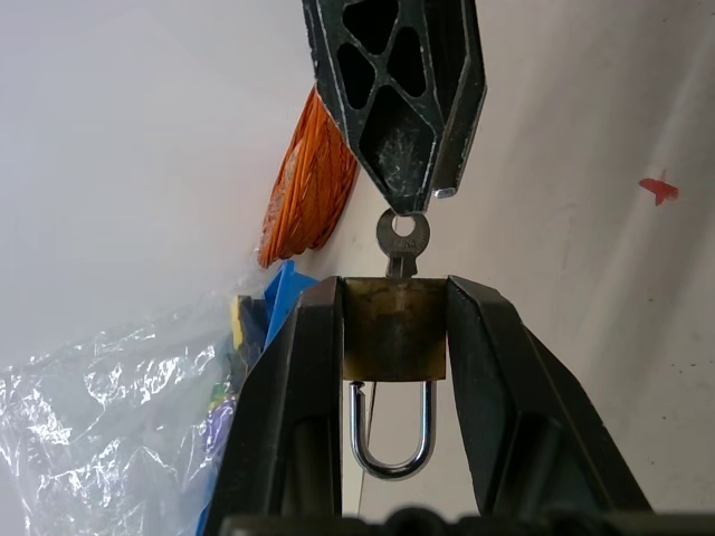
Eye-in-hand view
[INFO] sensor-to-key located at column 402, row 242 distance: 10.9 centimetres
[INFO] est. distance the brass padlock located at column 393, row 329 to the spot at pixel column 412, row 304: 0.7 centimetres
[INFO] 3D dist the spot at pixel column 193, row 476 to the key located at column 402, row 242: 45.5 centimetres
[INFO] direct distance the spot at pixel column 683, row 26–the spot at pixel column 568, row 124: 5.0 centimetres
